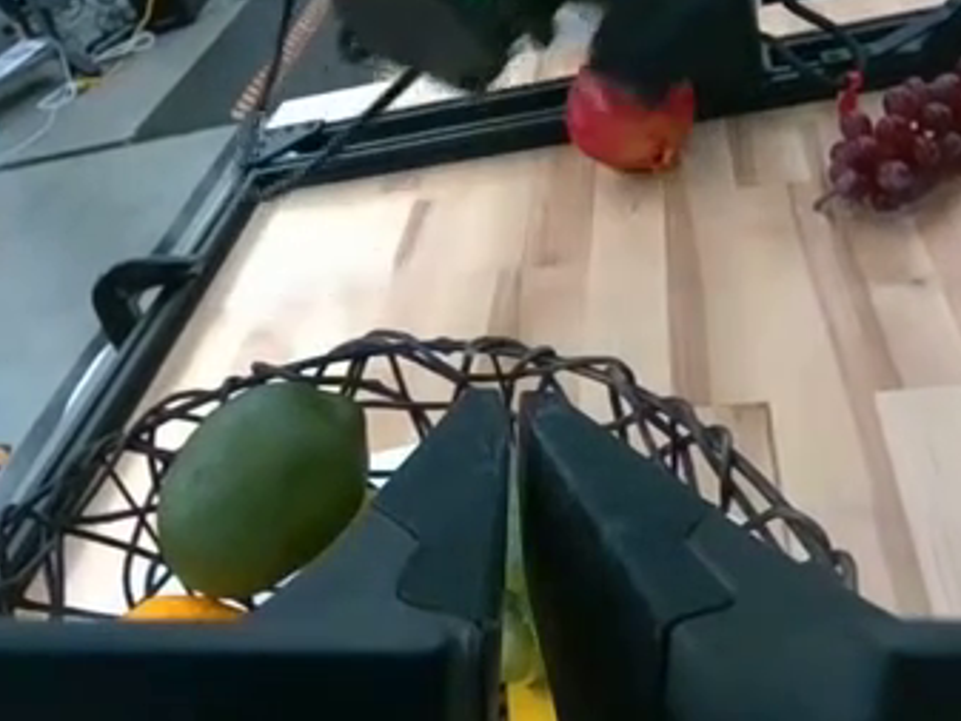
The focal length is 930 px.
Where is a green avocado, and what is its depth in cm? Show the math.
Pixel: (263, 485)
Endpoints: (174, 573), (348, 400)
Apparent size = sqrt((348 - 174)**2 + (573 - 400)**2) = 245 px
True size ~ 8.3 cm
Distance from the camera = focal length * true size / apparent size = 930 * 8.3 / 245 = 31.5 cm
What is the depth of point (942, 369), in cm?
40.3
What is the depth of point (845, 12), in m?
0.693
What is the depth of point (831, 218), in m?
0.510
